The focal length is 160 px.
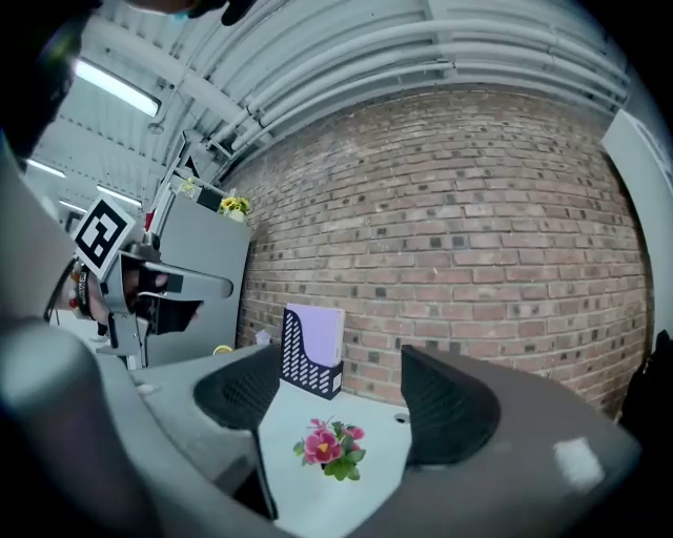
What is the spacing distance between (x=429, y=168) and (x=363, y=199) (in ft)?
1.074

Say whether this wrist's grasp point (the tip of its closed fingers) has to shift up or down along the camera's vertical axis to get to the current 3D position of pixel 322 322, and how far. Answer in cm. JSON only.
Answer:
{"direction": "down", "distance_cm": 15.0}

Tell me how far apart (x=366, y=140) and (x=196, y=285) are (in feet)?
3.365

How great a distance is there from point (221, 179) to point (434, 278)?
2.580 meters

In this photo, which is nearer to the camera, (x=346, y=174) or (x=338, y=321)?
(x=338, y=321)

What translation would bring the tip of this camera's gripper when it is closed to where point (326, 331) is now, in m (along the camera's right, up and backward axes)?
(-0.032, -0.180, -0.438)

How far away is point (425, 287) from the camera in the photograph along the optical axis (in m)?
0.500

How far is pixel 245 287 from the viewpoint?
0.960 metres

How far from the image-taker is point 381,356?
514 millimetres

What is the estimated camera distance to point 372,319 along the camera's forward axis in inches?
22.01

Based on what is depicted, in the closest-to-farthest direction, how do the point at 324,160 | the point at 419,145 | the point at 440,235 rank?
the point at 440,235, the point at 419,145, the point at 324,160

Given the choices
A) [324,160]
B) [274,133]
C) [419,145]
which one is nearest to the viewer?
[419,145]

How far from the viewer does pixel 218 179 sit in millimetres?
1647

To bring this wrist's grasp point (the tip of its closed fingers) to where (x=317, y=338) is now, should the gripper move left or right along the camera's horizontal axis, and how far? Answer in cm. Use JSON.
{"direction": "left", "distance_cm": 6.8}

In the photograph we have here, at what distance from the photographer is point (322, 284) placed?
69.1cm

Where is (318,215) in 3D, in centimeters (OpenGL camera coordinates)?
(-9.9, 26.0, -79.0)

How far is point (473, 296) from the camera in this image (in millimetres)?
420

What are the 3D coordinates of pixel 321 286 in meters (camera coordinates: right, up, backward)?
(-0.071, -0.087, -0.692)

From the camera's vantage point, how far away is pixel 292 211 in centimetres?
89.2

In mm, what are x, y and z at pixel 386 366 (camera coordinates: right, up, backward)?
(174, -354, -497)

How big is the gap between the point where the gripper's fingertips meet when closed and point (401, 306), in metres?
0.485

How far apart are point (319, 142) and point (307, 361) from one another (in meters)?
1.312

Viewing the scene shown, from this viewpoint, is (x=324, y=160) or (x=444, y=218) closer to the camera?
(x=444, y=218)

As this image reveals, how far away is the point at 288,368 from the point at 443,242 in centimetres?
77.4

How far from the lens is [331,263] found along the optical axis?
69.2 cm

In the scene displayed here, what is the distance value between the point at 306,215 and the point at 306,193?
15.8 cm
